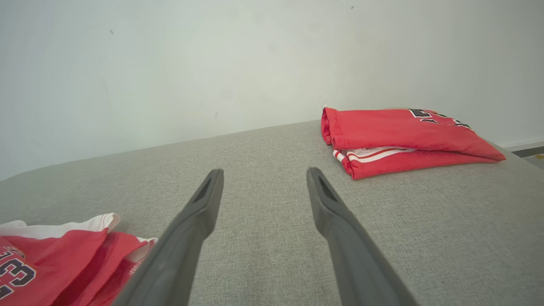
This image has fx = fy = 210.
* **the spot at pixel 239,12 camera distance:** 468 millimetres
* **the spot at pixel 68,24 distance from viewpoint:** 456 millimetres
* **closer: the spot at pixel 451,294 or the spot at pixel 337,105:** The spot at pixel 451,294
